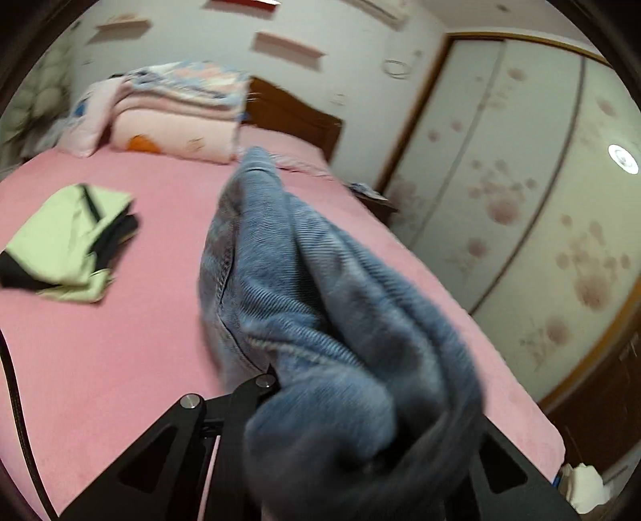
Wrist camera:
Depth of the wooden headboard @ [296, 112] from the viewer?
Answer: Close to 149 cm.
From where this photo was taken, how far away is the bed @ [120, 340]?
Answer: Close to 22 cm.
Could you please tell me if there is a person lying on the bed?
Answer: No, nobody is there.
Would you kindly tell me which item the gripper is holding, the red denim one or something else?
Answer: It's holding blue denim, not red.
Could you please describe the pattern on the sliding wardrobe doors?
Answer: Brownish floral or paw-like prints.
